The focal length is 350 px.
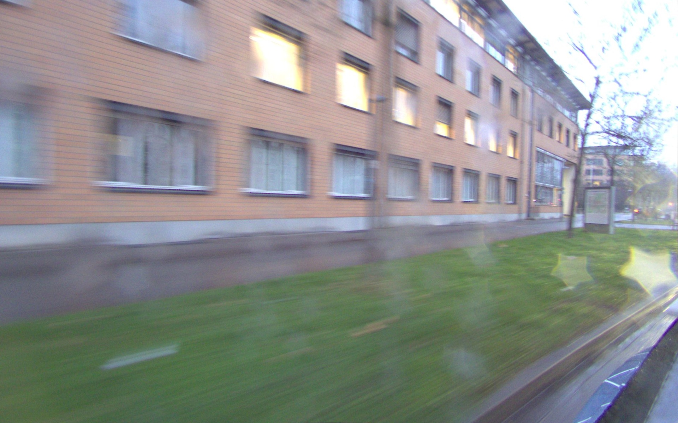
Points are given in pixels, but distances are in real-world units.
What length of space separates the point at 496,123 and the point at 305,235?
19749 millimetres

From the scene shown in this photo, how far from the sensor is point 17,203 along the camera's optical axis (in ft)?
23.3

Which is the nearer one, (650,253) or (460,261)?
(460,261)

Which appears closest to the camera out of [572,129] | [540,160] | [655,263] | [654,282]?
[654,282]

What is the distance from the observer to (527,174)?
2974cm

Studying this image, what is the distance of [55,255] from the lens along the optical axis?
7019mm

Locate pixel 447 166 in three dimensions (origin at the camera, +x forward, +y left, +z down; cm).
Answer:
(2017, -650, -225)

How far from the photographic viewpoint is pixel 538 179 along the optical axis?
31.7 meters

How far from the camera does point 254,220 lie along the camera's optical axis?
11045mm

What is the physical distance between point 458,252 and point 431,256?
1.09 meters

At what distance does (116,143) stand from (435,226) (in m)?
14.8

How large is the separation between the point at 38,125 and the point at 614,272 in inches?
491

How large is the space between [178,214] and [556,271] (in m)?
8.98

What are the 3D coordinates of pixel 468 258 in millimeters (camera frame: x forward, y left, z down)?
(7828, -2987, 1097)

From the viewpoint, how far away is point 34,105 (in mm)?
7547

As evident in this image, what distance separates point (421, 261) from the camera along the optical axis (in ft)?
24.6

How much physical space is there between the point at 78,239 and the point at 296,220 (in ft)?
20.5

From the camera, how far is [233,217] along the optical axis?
10.5 meters

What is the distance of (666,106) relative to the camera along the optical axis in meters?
11.8

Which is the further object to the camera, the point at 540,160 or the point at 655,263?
the point at 540,160

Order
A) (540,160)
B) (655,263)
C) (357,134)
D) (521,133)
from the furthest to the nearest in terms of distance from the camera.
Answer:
(540,160)
(521,133)
(357,134)
(655,263)

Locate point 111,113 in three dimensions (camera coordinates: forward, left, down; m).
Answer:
(8.52, 5.42, -2.21)

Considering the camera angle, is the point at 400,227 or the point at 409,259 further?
the point at 400,227
